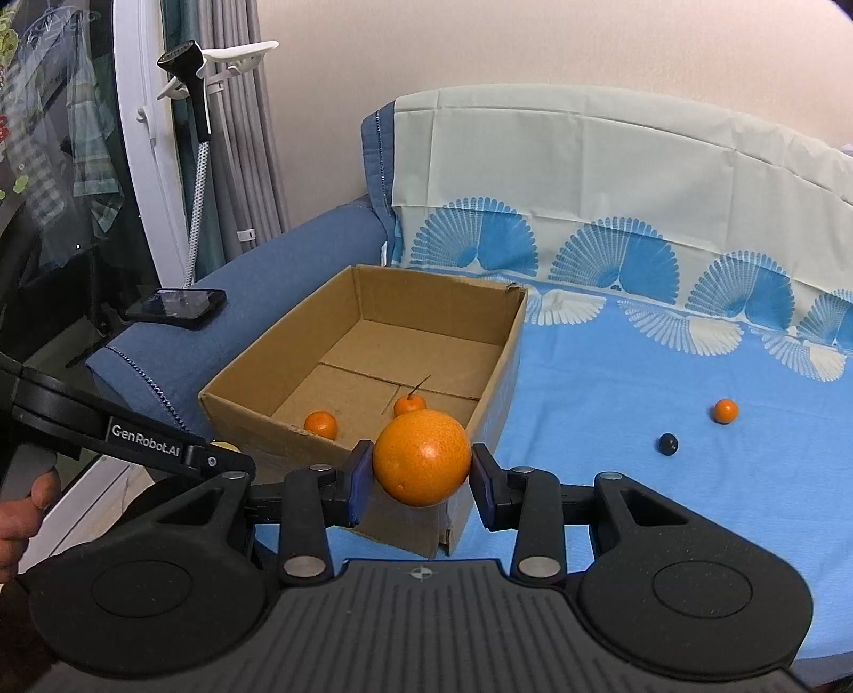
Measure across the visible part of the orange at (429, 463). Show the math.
Physical size ≈ 3.1 cm
Edge pixels: (387, 425), (456, 488)
Apparent size = √((456 − 387)² + (488 − 425)²) = 93 px
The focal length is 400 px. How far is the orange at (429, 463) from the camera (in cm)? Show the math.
Distance from the camera = focal length × physical size ÷ apparent size = 400 × 3.1 ÷ 93 = 13.3 cm
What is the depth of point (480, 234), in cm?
77.7
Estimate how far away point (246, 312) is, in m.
0.502
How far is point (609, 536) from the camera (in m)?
0.070
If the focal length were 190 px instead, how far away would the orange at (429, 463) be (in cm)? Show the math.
Distance from the camera = focal length × physical size ÷ apparent size = 190 × 3.1 ÷ 93 = 6.3 cm
